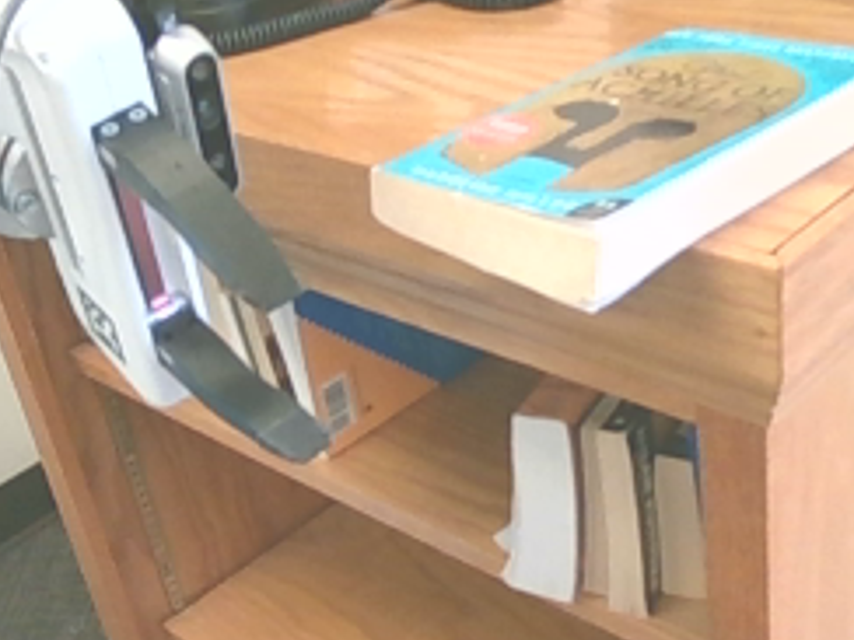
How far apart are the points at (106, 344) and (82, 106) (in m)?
0.161
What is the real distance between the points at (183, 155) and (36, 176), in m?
0.105
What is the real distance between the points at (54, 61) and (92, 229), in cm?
8.3
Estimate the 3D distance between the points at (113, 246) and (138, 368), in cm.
8.1
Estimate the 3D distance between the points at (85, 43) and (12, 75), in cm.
6.2
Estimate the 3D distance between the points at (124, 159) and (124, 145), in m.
0.006
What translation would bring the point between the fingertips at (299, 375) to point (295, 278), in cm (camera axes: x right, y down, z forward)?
0.2, -3.3, -3.4
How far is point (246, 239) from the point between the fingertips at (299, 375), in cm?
5.6
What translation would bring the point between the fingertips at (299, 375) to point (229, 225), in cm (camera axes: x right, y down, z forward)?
-2.2, -5.2, -2.3
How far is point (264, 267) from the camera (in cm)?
47.1
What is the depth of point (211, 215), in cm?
48.2
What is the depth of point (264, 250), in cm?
47.5
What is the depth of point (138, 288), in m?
0.563
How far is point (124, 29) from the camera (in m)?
0.486
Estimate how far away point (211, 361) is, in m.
0.564
